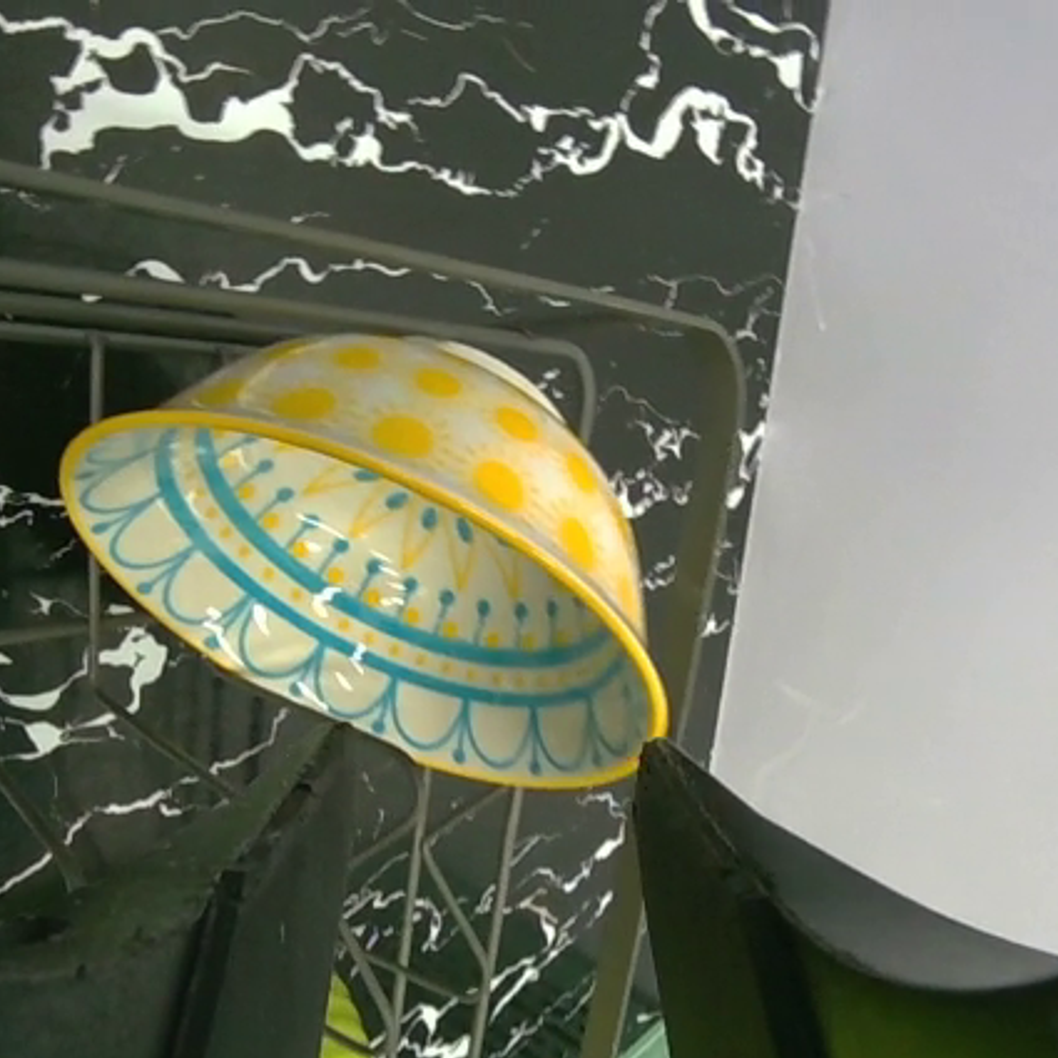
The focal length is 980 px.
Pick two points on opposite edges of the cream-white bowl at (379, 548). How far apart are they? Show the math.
Actual span ≈ 8.6 cm
Edge pixels: (143, 411), (648, 653)
Span in pixels = √((648 - 143)² + (653 - 411)²) = 560 px
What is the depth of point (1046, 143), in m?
0.359
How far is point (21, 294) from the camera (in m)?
0.204
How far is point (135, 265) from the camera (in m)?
0.219
